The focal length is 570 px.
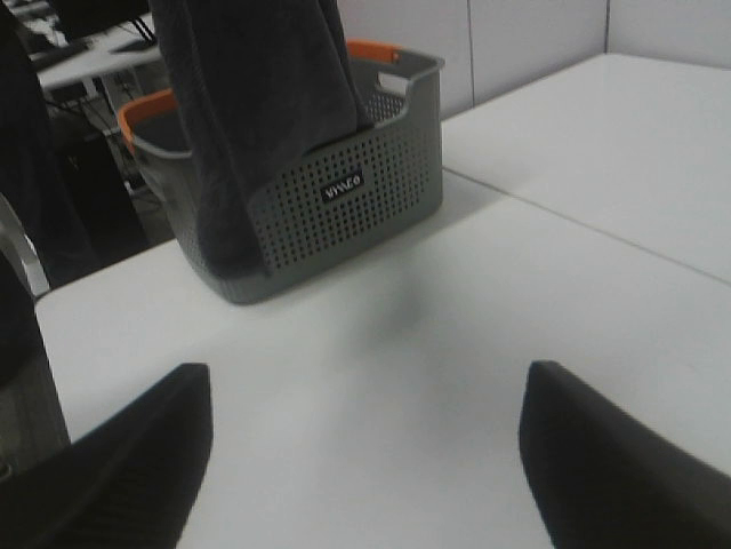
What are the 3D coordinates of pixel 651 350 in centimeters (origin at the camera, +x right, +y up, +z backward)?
(22.9, -7.7, -46.2)

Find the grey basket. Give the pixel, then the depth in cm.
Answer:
(354,193), 55.5 cm

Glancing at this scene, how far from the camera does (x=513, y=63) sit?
3.011ft

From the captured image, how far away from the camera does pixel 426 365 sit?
0.471 m

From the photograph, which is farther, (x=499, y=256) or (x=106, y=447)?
(x=499, y=256)

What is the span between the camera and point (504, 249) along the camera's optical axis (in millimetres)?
577

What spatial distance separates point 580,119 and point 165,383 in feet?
2.544

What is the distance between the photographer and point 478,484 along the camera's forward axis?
0.390 metres

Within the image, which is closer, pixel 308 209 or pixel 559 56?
pixel 308 209

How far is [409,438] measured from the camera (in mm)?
421

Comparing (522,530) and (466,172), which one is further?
(466,172)

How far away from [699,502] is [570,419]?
0.028m

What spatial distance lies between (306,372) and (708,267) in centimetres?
37.6

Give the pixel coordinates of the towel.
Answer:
(251, 103)

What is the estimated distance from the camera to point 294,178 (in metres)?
0.513

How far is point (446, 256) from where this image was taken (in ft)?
1.896

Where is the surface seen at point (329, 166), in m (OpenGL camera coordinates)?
(-0.033, 0.081, -0.525)

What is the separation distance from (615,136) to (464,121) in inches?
7.76

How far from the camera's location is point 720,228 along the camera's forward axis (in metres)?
0.562
